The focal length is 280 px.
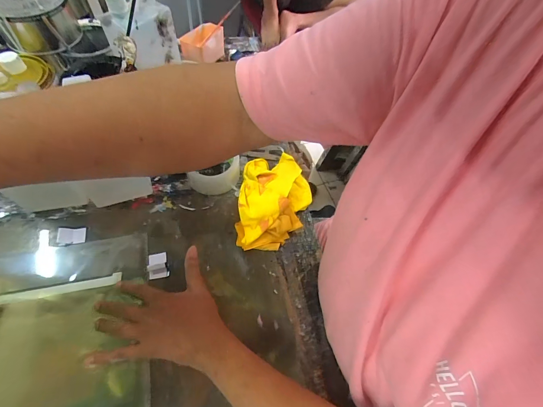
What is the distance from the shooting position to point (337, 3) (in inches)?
60.72

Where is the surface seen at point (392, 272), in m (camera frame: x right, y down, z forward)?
(0.109, 0.063, 0.254)

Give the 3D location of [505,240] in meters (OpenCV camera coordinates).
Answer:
(0.151, 0.024, 0.181)

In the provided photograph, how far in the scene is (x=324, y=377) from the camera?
15.19 inches

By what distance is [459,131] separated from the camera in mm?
198

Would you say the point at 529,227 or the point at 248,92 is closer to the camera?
the point at 529,227

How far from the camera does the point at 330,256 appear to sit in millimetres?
374

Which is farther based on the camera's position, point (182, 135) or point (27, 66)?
point (27, 66)

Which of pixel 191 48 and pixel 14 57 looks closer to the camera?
pixel 14 57

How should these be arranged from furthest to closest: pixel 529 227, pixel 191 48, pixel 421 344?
pixel 191 48, pixel 421 344, pixel 529 227

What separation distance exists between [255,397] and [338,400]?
0.13 meters

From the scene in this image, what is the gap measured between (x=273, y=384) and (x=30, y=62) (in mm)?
562

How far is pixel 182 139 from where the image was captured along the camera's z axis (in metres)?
0.23

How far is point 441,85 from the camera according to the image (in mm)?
204

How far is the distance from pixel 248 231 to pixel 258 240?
0.90 inches

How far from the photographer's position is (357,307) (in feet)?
1.00

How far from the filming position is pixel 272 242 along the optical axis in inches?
18.52

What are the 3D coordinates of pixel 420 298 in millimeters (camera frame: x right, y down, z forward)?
(120, 77, 229)

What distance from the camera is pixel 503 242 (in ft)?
0.60

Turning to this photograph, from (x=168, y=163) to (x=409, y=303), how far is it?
0.771 feet

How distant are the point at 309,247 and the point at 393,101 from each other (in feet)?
0.99

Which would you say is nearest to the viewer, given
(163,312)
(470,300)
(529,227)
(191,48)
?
(529,227)

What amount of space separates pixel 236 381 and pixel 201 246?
216 millimetres
